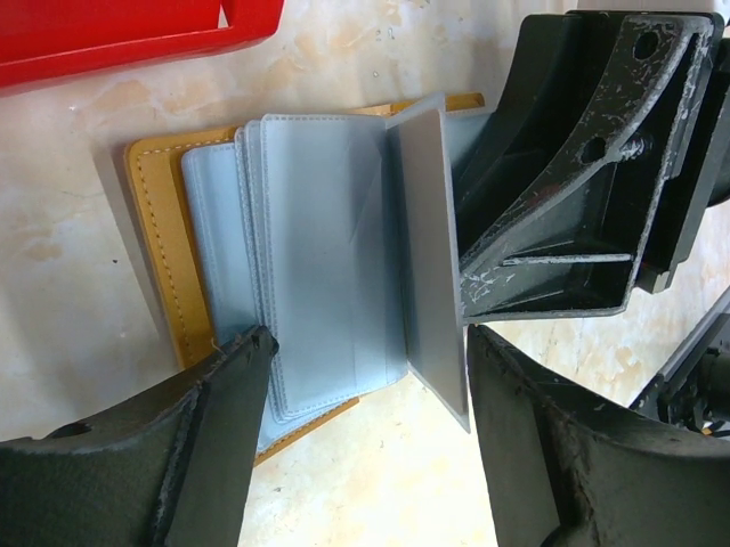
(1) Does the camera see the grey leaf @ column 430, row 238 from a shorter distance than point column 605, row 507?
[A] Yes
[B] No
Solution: [B] No
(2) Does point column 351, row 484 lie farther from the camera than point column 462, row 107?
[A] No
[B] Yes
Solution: [A] No
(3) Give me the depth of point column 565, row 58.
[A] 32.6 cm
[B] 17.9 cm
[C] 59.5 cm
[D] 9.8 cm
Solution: [B] 17.9 cm
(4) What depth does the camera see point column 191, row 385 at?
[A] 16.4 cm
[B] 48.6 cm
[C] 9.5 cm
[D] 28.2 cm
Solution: [C] 9.5 cm
